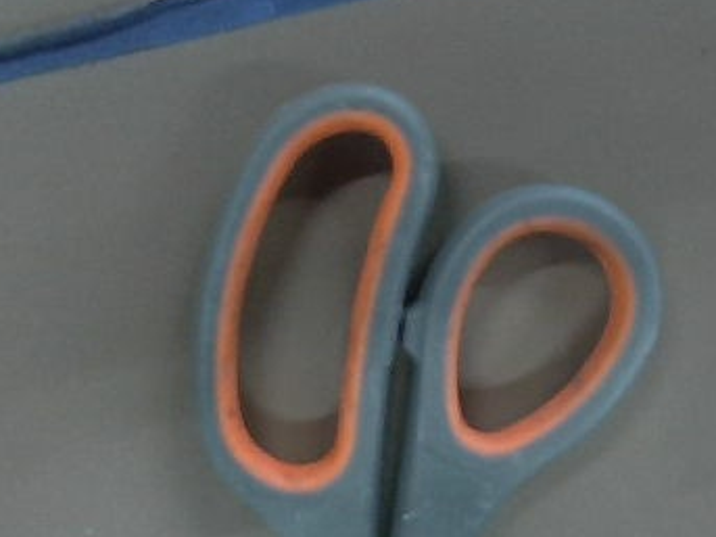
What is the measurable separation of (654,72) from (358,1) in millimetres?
54

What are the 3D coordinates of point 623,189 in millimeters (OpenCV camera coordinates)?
(48, -14, 173)

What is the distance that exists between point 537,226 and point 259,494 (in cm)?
6.6

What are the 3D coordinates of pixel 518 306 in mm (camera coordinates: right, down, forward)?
(29, 7, 173)

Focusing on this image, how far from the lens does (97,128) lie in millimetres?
170

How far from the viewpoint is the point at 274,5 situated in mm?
170

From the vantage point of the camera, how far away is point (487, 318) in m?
0.173

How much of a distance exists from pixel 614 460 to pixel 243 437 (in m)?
0.068

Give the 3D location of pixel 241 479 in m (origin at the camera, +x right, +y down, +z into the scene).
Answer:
(-0.020, 0.035, 0.162)

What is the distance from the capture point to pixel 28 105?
0.555ft

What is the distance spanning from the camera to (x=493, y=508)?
16.4 centimetres

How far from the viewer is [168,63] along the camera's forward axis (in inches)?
6.69

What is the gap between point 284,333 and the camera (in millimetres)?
171

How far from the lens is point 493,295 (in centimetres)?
17.3

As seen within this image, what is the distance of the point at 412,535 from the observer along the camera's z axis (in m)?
0.163

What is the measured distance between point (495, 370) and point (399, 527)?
3.3 cm

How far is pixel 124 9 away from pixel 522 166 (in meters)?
0.073

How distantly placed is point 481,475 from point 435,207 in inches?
1.86
